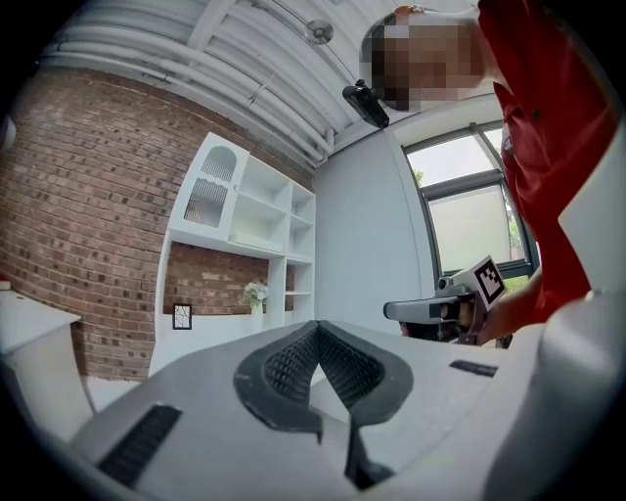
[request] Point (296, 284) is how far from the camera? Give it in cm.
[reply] Around 125.9 cm.
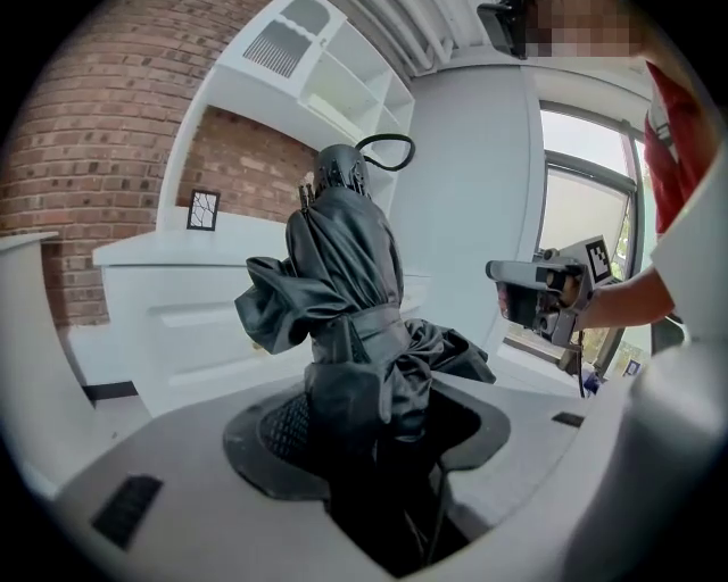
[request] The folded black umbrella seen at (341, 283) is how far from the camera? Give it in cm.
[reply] Around 8.6 cm.
